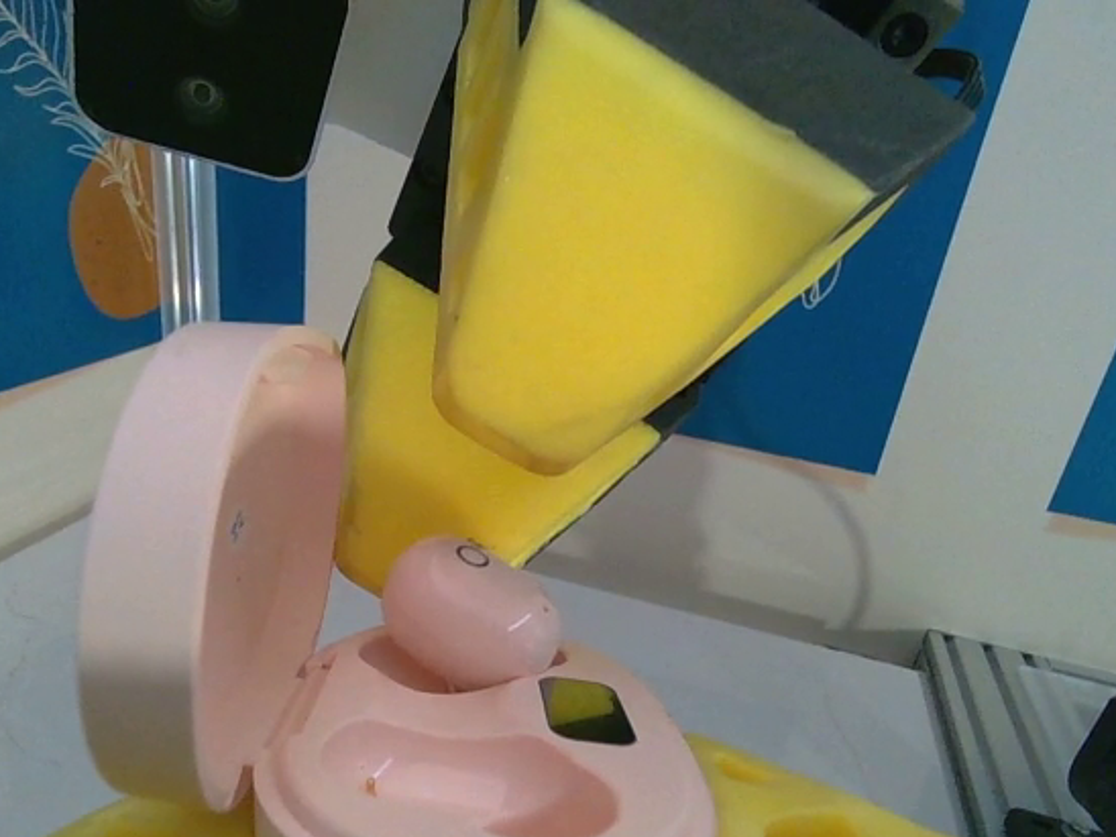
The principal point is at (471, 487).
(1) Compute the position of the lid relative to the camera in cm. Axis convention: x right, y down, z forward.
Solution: [-1.7, 0.4, 5.2]
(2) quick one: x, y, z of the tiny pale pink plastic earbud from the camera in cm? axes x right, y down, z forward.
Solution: [0.0, 1.3, 8.3]
